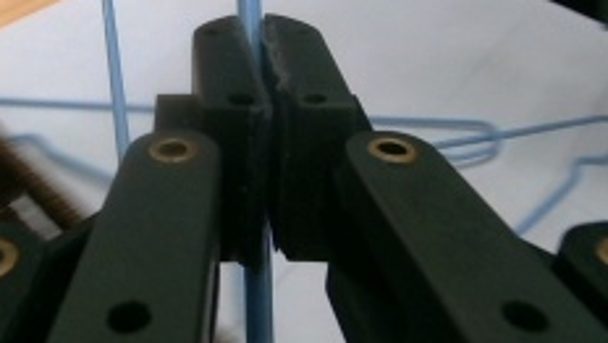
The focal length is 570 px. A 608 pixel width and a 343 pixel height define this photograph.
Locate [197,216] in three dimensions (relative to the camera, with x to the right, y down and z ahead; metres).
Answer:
(-0.013, 0.005, 0.067)

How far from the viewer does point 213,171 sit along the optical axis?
7.6 centimetres

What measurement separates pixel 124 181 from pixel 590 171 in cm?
44.1

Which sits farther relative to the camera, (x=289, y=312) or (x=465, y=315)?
(x=289, y=312)

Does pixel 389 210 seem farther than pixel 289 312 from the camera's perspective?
No

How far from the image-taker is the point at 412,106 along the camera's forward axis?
45.6 centimetres

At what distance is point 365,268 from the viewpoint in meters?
0.083

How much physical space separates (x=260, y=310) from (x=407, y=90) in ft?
1.267

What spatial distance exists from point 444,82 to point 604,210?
0.144 meters

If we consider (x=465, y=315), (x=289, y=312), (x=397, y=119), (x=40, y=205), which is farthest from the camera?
(x=397, y=119)

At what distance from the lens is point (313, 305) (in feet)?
1.081

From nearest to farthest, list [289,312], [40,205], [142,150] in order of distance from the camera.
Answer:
[142,150], [40,205], [289,312]

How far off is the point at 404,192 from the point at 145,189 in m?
0.033

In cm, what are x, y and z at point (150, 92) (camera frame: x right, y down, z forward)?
(-11.3, -5.7, 40.5)

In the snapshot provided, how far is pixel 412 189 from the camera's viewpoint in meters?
0.076

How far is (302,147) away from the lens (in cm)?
8.8

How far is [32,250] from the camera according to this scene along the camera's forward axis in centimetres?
6.2

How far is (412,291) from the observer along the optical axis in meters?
0.065

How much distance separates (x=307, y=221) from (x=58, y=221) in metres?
0.158

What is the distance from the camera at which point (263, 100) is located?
9.0 centimetres

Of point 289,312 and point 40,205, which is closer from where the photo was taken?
point 40,205

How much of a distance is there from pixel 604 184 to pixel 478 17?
7.70 inches

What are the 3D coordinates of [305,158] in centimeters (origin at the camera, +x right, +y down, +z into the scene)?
(0.0, -0.2, 8.9)
